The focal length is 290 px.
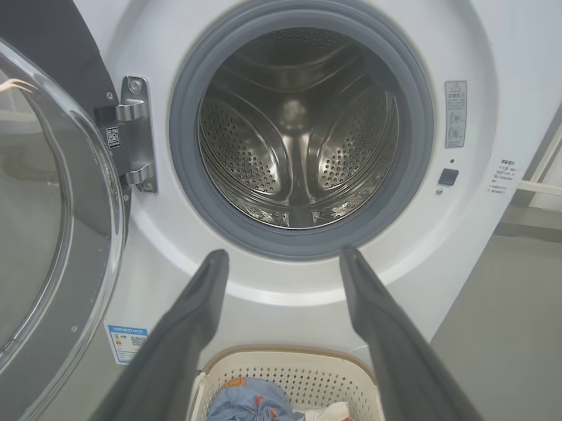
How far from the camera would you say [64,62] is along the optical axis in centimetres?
23.8

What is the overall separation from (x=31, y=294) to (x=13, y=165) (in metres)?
0.115

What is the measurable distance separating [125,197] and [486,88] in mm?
444

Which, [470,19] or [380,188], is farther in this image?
[380,188]

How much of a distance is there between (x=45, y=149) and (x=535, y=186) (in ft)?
6.195

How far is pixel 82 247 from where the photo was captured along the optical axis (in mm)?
253

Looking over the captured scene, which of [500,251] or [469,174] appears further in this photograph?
[500,251]

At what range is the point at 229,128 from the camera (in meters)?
0.717

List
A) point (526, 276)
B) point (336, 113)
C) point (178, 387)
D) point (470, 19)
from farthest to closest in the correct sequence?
point (526, 276) > point (336, 113) > point (470, 19) > point (178, 387)

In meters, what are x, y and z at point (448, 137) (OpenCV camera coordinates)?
(0.218, -0.095, 0.366)

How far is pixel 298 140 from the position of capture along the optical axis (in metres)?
0.724

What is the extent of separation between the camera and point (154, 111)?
356 mm

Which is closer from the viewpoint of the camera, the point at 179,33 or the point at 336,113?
the point at 179,33

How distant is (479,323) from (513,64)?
2.493 feet

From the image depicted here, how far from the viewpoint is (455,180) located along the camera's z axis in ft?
1.284

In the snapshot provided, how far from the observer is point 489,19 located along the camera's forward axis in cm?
29.1

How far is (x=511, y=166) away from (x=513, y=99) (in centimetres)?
8.8

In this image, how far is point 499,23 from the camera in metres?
0.293

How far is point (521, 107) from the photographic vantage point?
0.330 meters

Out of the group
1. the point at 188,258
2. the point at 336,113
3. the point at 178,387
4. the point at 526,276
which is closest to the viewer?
the point at 178,387

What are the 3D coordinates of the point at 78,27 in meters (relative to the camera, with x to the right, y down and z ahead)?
(-0.170, -0.154, 0.246)

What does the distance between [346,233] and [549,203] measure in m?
1.679

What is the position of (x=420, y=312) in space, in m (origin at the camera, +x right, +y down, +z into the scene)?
(0.244, 0.180, 0.484)
